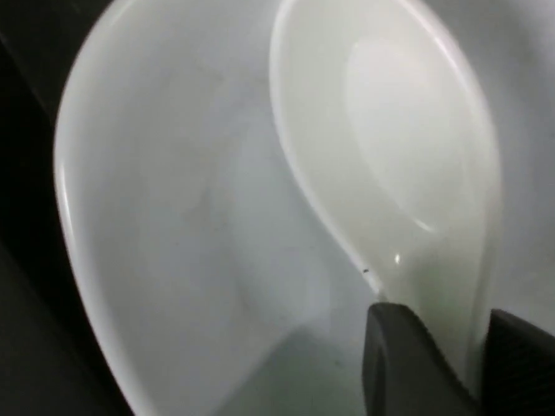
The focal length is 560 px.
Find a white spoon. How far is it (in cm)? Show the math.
Location: (392, 141)
Edge pixels: (318, 216), (495, 136)
Span in the image = √((495 − 318)² + (216 − 136)²) = 194 px
Physical span ≈ 4.3 cm
Distance from the camera = focal length × physical span / span in the image = 560 × 4.3 / 194 = 12.4 cm
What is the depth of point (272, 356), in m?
0.133
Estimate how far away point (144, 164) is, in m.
0.119
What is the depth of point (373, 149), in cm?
13.2
